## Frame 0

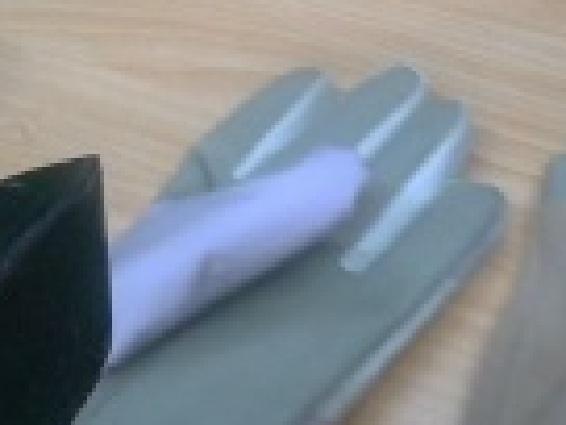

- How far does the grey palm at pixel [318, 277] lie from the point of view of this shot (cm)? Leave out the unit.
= 29.4
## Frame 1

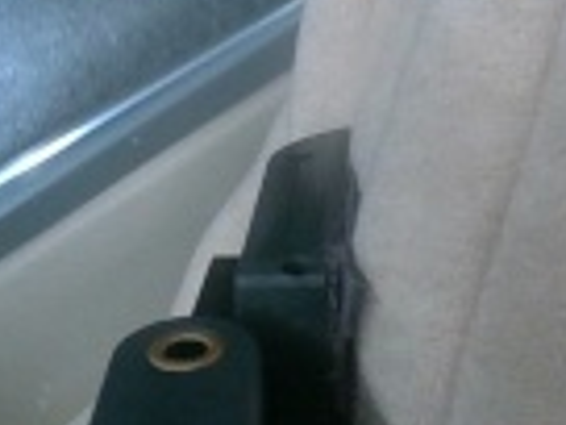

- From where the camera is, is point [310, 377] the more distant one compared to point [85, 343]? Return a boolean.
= false
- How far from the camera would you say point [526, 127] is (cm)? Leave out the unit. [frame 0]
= 34.9
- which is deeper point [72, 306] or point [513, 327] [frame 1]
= point [72, 306]
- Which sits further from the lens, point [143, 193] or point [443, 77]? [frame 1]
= point [143, 193]
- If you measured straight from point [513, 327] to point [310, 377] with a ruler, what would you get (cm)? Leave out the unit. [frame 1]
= 1.8
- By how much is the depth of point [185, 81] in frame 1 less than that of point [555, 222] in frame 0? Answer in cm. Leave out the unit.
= 10.5
